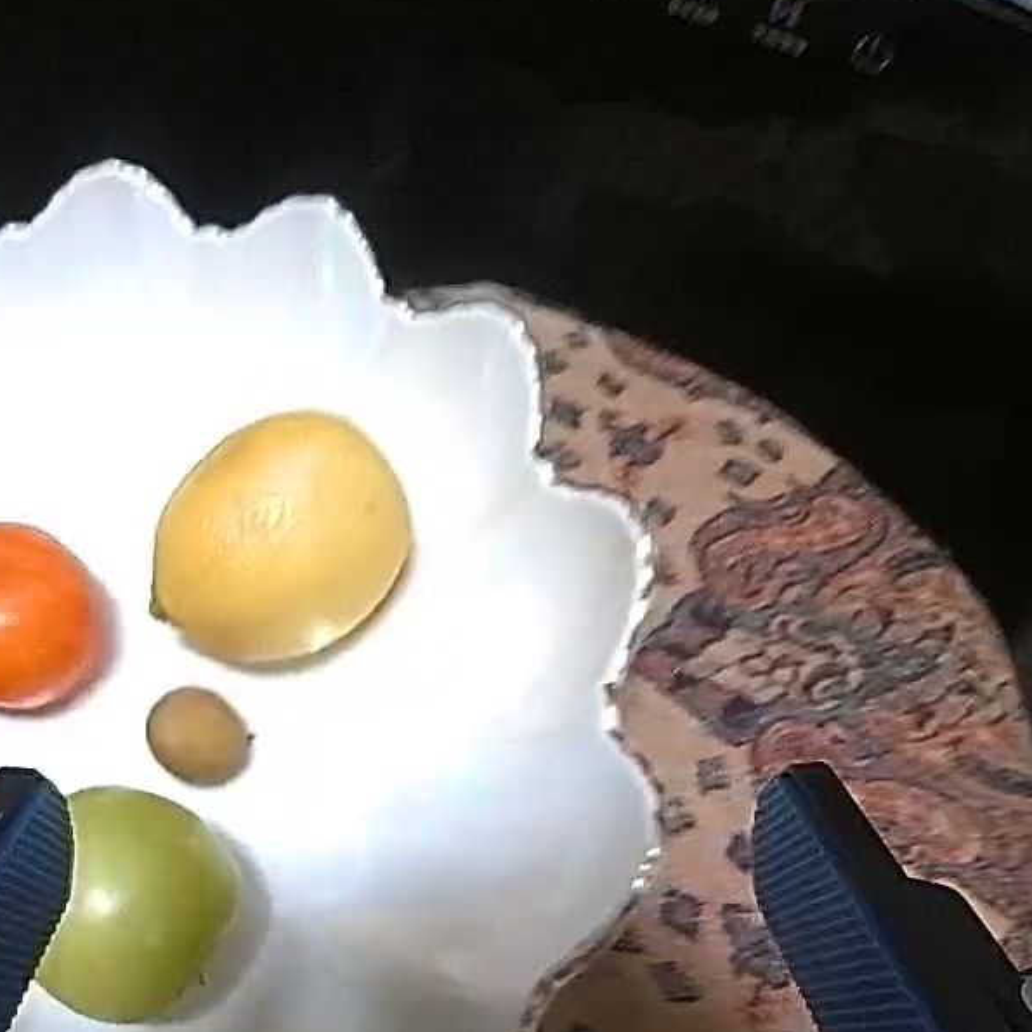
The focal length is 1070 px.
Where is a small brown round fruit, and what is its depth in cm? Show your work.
Location: (200, 731)
Endpoints: (163, 697), (233, 778)
Apparent size = √((233 - 163)² + (778 - 697)²) = 107 px
True size ≈ 2.4 cm
Depth = focal length × true size / apparent size = 1070 × 2.4 / 107 = 24.0 cm
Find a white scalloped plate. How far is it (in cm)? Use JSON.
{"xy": [80, 285], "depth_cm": 28.5}
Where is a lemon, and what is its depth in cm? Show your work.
Location: (280, 536)
Endpoints: (185, 640), (378, 448)
Apparent size = √((378 - 185)² + (640 - 448)²) = 272 px
True size ≈ 6.2 cm
Depth = focal length × true size / apparent size = 1070 × 6.2 / 272 = 24.4 cm
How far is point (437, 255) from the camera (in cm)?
42.6
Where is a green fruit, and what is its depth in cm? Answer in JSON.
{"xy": [143, 899], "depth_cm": 18.7}
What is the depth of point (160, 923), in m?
0.19
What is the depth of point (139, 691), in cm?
25.8
